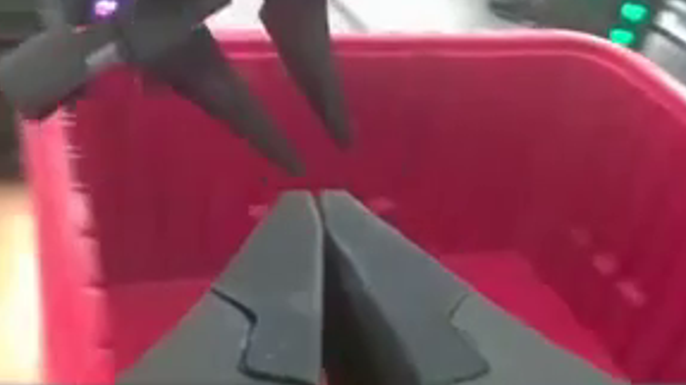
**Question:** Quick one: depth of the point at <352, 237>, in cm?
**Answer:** Roughly 9 cm

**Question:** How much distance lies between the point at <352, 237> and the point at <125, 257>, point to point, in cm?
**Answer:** Roughly 49 cm

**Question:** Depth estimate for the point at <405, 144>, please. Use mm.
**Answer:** Roughly 597 mm

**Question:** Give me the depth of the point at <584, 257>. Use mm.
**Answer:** Roughly 649 mm

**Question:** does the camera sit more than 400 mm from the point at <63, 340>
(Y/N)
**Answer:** N

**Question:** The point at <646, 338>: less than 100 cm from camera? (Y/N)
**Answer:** Y

